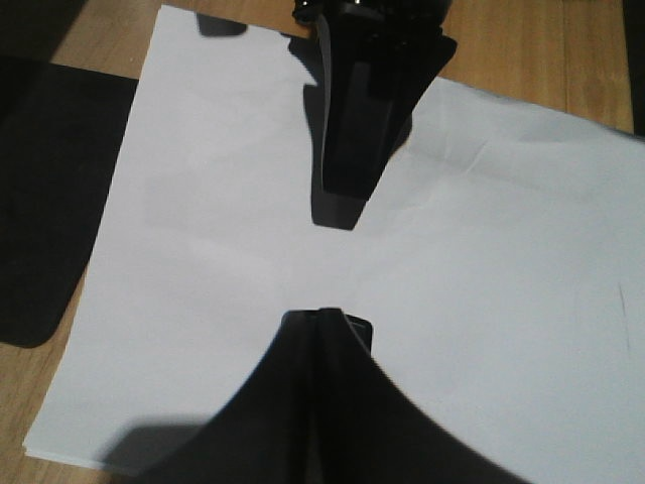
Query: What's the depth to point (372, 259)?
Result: I'd estimate 266 millimeters.
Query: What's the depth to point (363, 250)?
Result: I'd estimate 268 millimeters.
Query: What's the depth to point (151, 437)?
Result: I'd estimate 233 millimeters.
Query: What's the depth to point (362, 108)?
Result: I'd estimate 231 millimeters.
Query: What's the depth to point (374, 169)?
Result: I'd estimate 232 millimeters.
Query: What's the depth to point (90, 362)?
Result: I'd estimate 242 millimeters.
